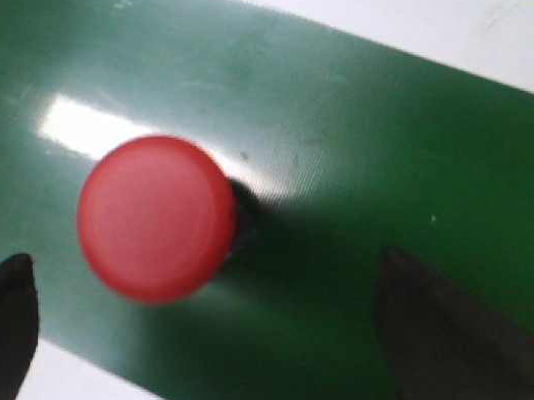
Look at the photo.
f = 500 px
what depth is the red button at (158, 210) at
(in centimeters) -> About 11.2 centimeters.
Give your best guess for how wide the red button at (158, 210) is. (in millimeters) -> Roughly 36 millimeters.
